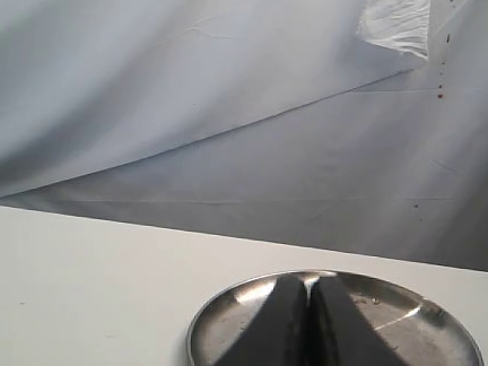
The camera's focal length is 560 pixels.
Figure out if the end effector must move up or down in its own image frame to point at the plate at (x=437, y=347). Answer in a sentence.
Camera frame says down.

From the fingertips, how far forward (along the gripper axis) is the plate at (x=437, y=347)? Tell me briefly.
The plate at (x=437, y=347): 0.336 metres.

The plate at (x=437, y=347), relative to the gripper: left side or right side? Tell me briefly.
Right, judging by the image.

